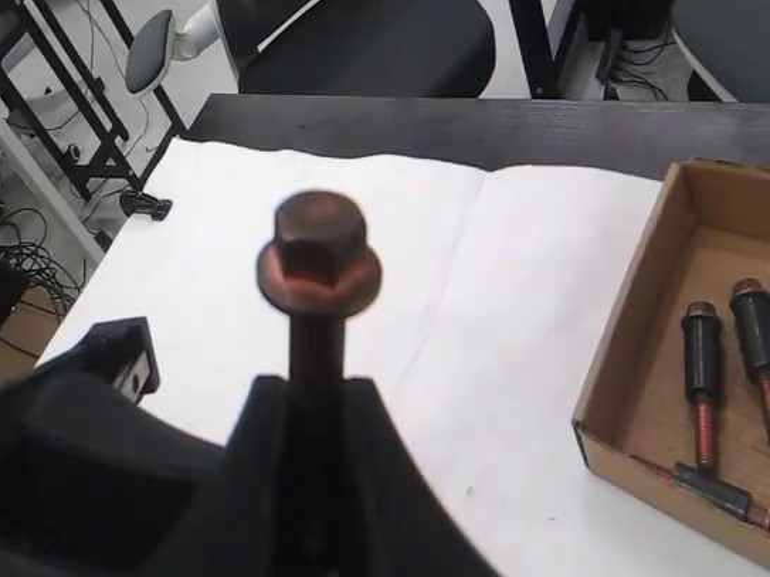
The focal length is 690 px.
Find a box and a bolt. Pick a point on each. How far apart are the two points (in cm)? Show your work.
Box: pixel (705, 241), depth ≈ 40.6 cm
Bolt: pixel (702, 325), depth ≈ 36.1 cm
Offset in the image plane ≈ 4.8 cm
Depth offset = 40.6 - 36.1 = 4.5 cm
Distance = √(offset in the image plane² + depth offset²) = √(4.8² + 4.5²) = 6.6 cm
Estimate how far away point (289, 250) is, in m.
0.092
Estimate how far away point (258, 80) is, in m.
1.164
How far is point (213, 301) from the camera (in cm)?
55.6
